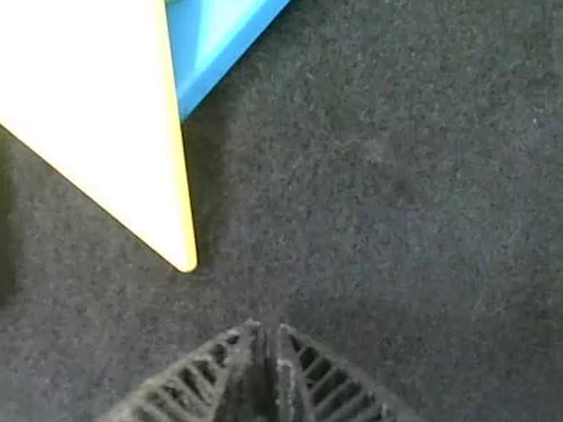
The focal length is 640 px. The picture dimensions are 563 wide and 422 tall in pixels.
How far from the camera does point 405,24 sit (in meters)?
0.151

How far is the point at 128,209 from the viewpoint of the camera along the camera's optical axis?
0.442 feet

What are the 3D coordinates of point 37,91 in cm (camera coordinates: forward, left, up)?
(13.8, 5.0, 2.4)

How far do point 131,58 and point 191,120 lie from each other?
0.069 feet

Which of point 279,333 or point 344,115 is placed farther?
point 344,115

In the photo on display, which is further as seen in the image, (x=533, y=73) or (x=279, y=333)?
(x=533, y=73)

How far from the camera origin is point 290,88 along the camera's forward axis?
0.150m

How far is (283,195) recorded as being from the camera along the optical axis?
0.146 metres

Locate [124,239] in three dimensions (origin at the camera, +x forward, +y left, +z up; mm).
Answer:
(147, 35, -7)

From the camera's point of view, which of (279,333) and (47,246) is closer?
(279,333)

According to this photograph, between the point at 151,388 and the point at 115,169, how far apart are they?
5.0 cm

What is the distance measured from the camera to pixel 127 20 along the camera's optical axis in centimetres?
13.5

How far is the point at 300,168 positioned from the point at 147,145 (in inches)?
1.35

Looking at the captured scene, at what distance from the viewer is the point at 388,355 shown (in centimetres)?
13.8

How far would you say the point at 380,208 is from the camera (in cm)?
14.4

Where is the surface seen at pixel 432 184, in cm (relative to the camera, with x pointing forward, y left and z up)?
(14.4, -3.4, 0.6)

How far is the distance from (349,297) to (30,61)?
8.3 centimetres

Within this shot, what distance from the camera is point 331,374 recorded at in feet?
0.355

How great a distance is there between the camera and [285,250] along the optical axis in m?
0.144

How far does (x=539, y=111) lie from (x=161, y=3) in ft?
0.281

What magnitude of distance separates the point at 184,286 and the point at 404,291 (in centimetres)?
4.9
